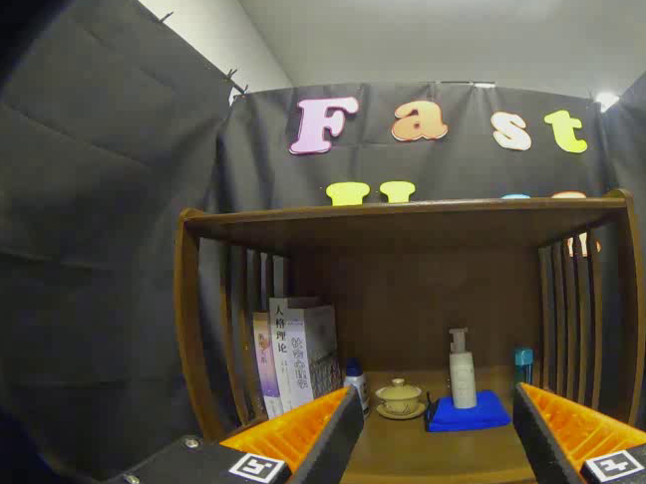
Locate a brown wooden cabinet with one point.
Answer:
(407,224)

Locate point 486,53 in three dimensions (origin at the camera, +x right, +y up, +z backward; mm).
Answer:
(1148, 1805, -1984)

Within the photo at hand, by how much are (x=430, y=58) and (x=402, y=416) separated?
2.887 metres

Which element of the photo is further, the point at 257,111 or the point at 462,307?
the point at 257,111

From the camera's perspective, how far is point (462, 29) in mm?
1842

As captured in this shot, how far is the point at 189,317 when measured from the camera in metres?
0.394

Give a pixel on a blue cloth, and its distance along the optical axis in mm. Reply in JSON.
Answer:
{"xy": [471, 413], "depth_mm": 447}

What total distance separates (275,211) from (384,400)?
0.412 metres

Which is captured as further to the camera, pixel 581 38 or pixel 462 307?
pixel 581 38

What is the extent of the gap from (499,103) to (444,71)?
1524mm

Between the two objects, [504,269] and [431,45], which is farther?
[431,45]

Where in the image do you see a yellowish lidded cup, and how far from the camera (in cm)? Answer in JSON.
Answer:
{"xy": [399, 396], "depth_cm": 50.1}

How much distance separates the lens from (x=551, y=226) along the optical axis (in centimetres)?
36.7

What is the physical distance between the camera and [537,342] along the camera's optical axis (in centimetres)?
53.7

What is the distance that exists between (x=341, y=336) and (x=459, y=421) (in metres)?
0.320

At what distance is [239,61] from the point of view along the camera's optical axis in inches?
81.48

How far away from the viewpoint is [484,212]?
0.315m

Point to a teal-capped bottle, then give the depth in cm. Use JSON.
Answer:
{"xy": [524, 363], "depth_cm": 45.6}

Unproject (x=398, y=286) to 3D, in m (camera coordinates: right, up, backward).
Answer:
(0.153, -0.105, -0.656)

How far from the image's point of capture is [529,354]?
1.502 feet

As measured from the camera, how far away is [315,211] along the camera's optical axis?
14.28 inches

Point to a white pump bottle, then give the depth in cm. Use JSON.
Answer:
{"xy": [464, 371], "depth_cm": 50.0}
